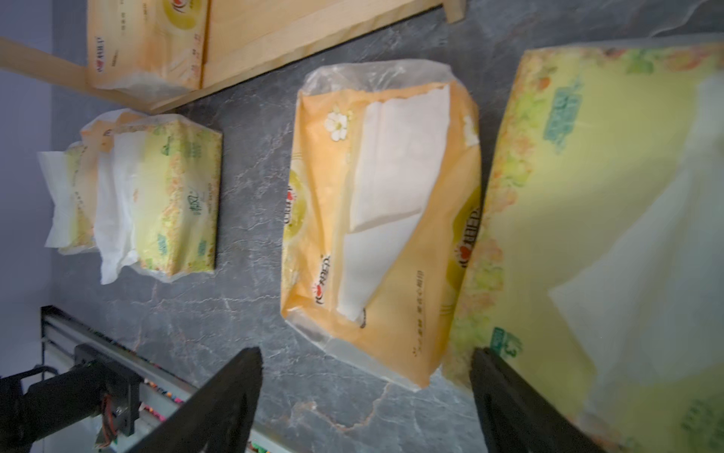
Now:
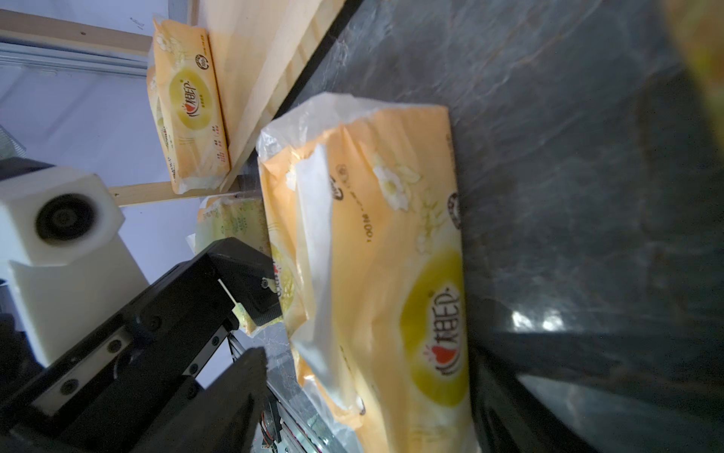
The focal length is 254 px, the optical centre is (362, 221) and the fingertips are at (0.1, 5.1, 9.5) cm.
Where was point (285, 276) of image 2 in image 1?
[298, 203]
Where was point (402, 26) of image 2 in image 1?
[454, 45]
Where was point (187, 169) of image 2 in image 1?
[152, 63]
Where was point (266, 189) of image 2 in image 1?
[299, 121]
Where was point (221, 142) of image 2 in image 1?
[199, 55]
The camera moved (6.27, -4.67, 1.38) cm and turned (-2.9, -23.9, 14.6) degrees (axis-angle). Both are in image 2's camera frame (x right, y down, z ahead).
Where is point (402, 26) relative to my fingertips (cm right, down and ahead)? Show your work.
Same point in image 1: (454, 45)
Lens distortion: small
Corrected for the turn = (454, 45) rotated by (2.9, 23.9, -14.6) degrees = (540, -62)
Disparity in x = 540 - 402 = 138 px
Pixels from centre = 540 - 362 = 178 px
Depth = (focal length * move right - pixels from centre * move ahead) / disparity = (254 * 6.27 - 178 * 1.38) / 138 = (1592.58 - 245.64) / 138 = 1346.94 / 138 = 9.8 cm
Right of the camera: about 1.5 cm
Down from the camera: about -7.0 cm
Offset = (right, down, depth) - fingertips = (1.5, -7.0, 9.8) - (0.1, 5.1, 9.5) = (1.4, -12.1, 0.3) cm
Between the fingers? no
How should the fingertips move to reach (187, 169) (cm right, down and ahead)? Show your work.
Same point in image 1: (152, 63)
Lens distortion: small
Corrected for the turn = (152, 63) rotated by (2.9, 23.9, -14.6) degrees = (262, 118)
Disparity in x = 262 - 187 = 75 px
Pixels from centre = 262 - 362 = -100 px
Depth = (focal length * move right - pixels from centre * move ahead) / disparity = (254 * 6.27 - (-100) * 1.38) / 75 = (1592.58 - (-138)) / 75 = 1730.58 / 75 = 23.1 cm
Right of the camera: about -16.0 cm
Down from the camera: about -4.4 cm
Offset = (right, down, depth) - fingertips = (-16.0, -4.4, 23.1) - (0.1, 5.1, 9.5) = (-16.1, -9.5, 13.6) cm
Between the fingers? no
